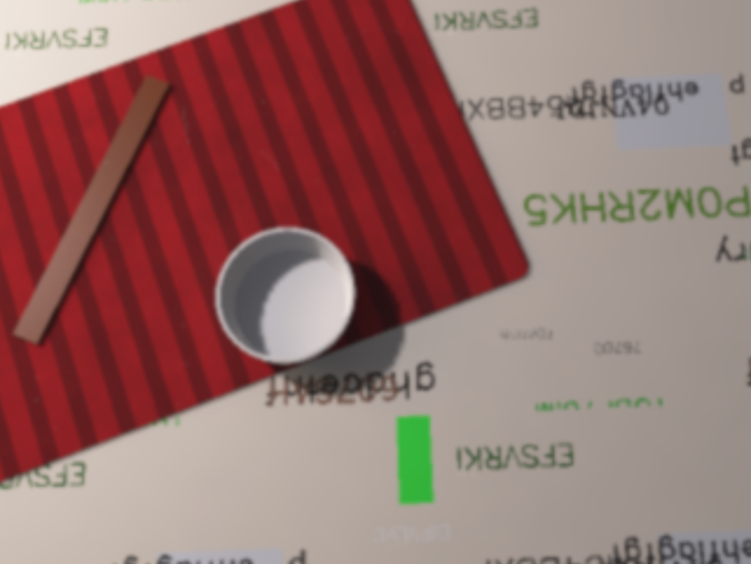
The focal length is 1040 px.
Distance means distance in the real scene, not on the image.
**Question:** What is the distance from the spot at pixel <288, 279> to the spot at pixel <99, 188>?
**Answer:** around 18.0 cm

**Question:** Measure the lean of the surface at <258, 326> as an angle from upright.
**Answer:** around 89°

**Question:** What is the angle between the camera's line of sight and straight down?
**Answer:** around 16°

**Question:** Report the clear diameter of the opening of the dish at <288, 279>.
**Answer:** around 10.2 cm

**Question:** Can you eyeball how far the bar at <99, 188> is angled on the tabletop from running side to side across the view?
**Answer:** around 68°

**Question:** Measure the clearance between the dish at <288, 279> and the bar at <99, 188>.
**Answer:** around 12.4 cm

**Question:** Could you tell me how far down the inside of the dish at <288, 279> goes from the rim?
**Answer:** around 3.2 cm

